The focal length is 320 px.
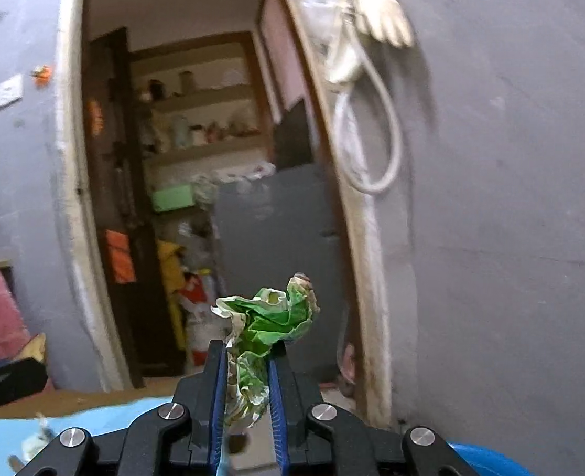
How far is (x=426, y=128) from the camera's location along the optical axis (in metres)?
0.66

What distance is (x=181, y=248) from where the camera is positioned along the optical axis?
1.67 m

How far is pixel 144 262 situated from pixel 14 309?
0.94 m

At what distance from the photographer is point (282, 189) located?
45.64 inches

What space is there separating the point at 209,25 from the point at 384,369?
90.56 inches

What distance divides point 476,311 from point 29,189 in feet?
3.63

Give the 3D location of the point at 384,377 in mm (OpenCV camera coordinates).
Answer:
(277, 389, 842)

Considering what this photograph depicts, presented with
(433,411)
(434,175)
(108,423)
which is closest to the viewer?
(108,423)

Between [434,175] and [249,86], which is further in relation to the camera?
[249,86]

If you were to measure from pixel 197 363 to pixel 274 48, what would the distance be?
187.7 centimetres

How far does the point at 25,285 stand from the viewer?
2.033ft

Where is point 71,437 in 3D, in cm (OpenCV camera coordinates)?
(-5.2, 4.8, 5.3)

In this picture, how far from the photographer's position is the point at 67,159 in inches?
25.85

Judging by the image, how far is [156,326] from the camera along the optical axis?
147.4cm

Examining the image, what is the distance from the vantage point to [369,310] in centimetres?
85.2

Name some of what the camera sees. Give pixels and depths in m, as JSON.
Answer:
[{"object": "crumpled green wrapper", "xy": [271, 320], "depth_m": 0.115}]

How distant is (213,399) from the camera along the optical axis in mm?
80

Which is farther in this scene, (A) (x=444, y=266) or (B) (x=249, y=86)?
(B) (x=249, y=86)
